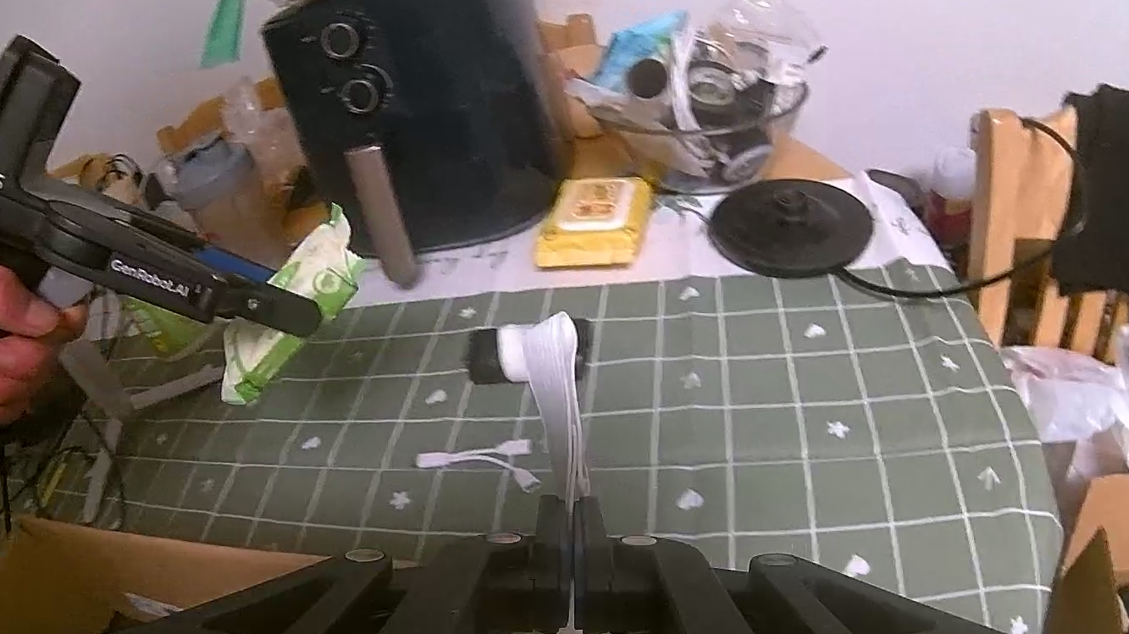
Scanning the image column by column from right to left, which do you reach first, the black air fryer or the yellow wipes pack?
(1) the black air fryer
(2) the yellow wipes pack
(2) the yellow wipes pack
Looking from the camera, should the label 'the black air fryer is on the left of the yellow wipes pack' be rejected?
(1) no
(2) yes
(1) no
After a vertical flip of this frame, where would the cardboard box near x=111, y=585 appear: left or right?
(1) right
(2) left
(2) left
